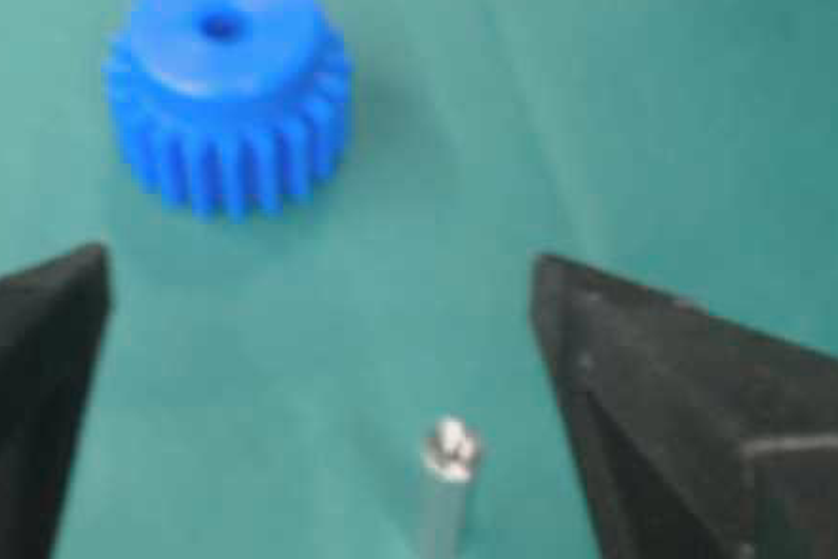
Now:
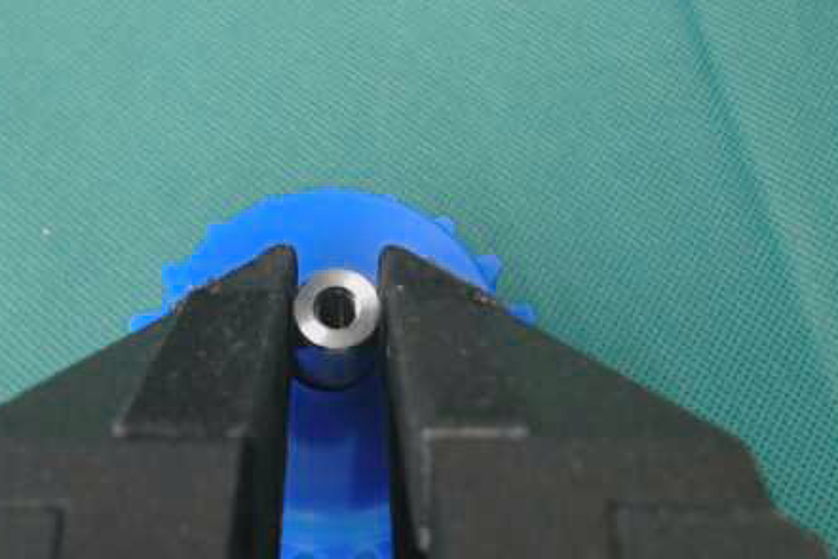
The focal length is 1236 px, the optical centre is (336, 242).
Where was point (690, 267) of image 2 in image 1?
[447, 42]
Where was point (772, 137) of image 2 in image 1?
out of view
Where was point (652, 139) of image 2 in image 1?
out of view
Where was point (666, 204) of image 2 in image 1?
[434, 12]
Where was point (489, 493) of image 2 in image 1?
on the gripper
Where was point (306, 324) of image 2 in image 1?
moved
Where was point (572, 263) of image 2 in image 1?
[377, 42]
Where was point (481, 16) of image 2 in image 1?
out of view
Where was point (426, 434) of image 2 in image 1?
on the gripper
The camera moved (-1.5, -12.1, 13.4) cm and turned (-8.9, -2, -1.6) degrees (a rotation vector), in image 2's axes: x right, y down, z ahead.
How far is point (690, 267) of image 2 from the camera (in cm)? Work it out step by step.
Same point in image 1: (447, 42)
Lens distortion: small
Corrected for the turn = (447, 42) rotated by (8.9, 2, 1.6) degrees = (504, -159)
Parallax in y = -159 − 267 = -426 px
Pixels from centre = -159 − 242 = -401 px
Depth = (focal length × move down − pixels from centre × move ahead) / parallax = (1236 × (-12.1) − (-401) × 13.4) / (-426) = (-14955.6 − (-5373.4)) / (-426) = -9582.2 / (-426) = 22.5 cm
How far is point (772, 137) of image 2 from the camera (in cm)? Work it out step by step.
Same point in image 1: out of view, so can't triangulate
Estimated depth ≈ 23.5 cm
